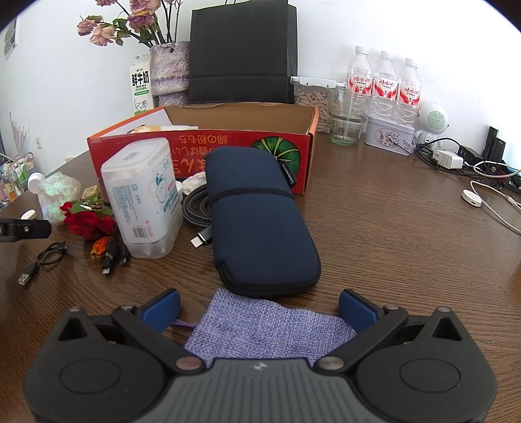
(1) Is a finger opening of 10 cm wide enough for the navy soft pouch? Answer yes or no.
Solution: yes
(2) The cardboard box at (288,138) is the target. Does the purple cloth at (237,326) need to go farther from the camera or closer to it to reach it? Answer with one word.
Solution: farther
(3) If the navy soft pouch were pushed to the cardboard box at (288,138), would it move closer to the viewer or farther from the viewer?
Solution: farther
(4) Which direction on screen, down or up, brings the navy soft pouch to the purple cloth at (237,326)?
Solution: down
(5) Considering only the image's vertical axis, to reach the cardboard box at (288,138), which way does the navy soft pouch need to move?
Solution: up
